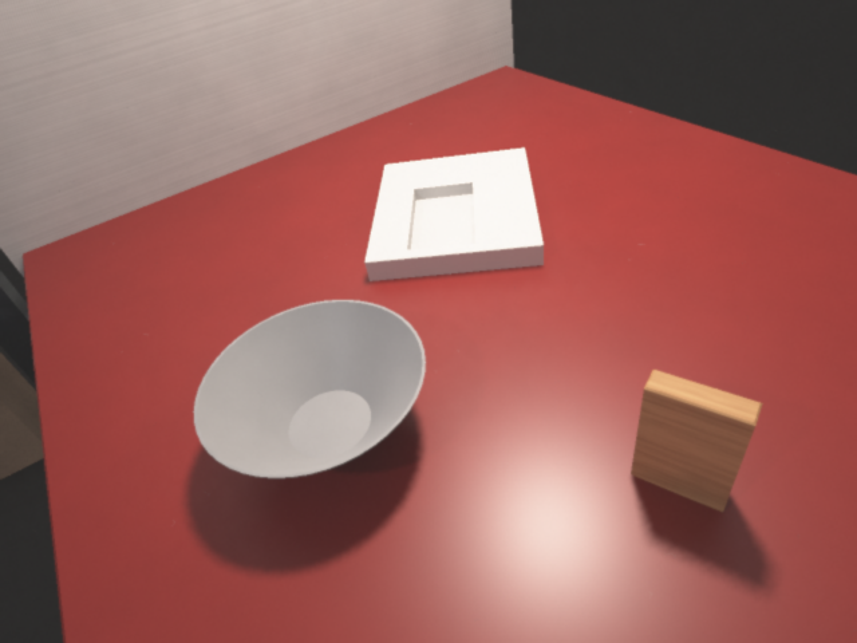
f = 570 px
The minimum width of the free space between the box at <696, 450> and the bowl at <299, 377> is 9.9 cm.
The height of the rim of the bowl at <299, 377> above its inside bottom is 3.9 cm.
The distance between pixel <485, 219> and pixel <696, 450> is 23.8 cm.
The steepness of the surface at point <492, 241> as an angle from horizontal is 0°.
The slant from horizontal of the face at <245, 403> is 47°.
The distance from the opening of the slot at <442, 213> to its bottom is 1.1 cm.
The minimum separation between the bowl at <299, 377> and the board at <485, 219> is 7.6 cm.
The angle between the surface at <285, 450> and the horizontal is 46°.
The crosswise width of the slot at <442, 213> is 4.9 cm.
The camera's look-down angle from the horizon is 41°.
